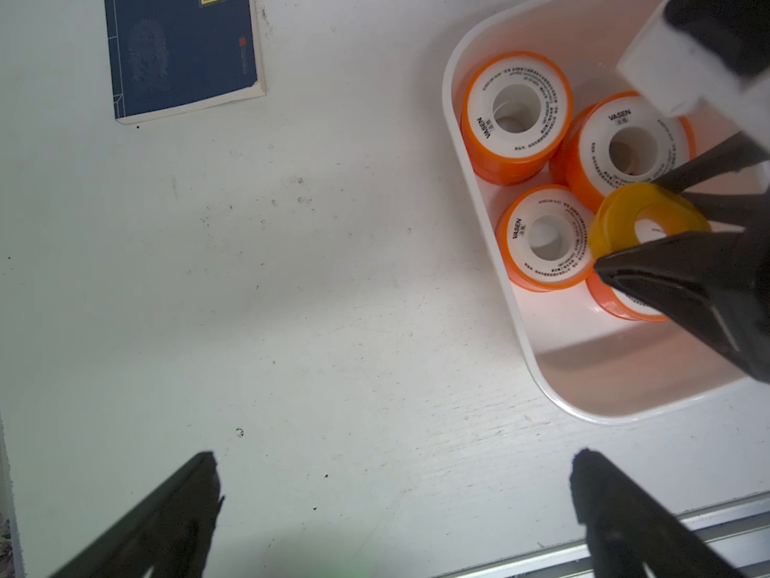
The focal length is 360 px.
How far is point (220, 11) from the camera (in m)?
0.297
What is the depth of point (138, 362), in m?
0.290
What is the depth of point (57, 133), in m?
0.308
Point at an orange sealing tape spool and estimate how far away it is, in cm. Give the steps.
Position in the image: (519, 97)
Edge pixels: (464, 102), (564, 134)
Size in pixels = sqrt((564 - 464)^2 + (134 - 102)^2) = 105 px
True size ≈ 6.7 cm
Depth = focal length * true size / size in pixels = 360 * 6.7 / 105 = 23.0 cm
